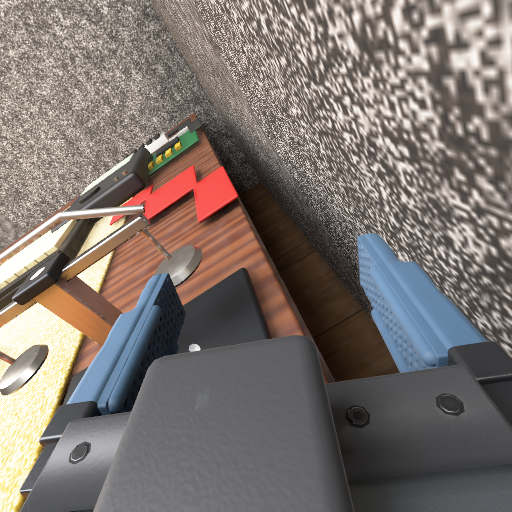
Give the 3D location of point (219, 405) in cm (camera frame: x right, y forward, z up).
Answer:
(-0.5, 4.5, -2.2)

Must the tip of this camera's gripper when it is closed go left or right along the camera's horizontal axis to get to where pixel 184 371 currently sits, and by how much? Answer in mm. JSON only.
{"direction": "left", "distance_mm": 17}

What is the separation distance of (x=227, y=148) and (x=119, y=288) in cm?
205.0

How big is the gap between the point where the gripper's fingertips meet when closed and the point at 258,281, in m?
0.237

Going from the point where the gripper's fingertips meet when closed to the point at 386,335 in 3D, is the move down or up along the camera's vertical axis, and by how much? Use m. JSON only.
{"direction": "down", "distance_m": 0.020}

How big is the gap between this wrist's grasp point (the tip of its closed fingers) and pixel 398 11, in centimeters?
16.1

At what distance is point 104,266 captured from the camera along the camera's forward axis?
73.6 cm

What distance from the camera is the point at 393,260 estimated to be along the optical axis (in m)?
0.121

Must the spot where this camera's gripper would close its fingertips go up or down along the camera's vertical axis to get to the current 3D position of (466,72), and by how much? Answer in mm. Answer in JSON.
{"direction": "up", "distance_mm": 101}

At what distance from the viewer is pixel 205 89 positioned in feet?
6.854

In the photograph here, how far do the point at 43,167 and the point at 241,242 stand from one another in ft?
7.870

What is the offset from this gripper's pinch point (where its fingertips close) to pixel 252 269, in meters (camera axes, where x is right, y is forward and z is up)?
(-0.010, 0.262, -0.008)

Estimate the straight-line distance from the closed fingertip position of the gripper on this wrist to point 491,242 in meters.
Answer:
0.167

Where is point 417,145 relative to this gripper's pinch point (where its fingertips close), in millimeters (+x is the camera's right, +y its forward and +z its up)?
(113, 64, 91)

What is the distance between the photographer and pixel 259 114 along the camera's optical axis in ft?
2.440

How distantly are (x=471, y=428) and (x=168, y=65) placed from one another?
2.518m

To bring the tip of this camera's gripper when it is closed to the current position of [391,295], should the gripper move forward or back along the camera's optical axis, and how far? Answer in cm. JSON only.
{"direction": "back", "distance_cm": 5.2}

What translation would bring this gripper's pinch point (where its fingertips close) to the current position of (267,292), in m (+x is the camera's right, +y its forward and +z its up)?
(0.009, 0.211, -0.033)

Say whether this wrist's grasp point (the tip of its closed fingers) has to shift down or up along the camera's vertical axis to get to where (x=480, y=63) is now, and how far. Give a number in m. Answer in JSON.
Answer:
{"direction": "up", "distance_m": 0.099}

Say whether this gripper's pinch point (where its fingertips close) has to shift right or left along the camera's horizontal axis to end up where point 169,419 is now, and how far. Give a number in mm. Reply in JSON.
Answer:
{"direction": "left", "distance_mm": 18}
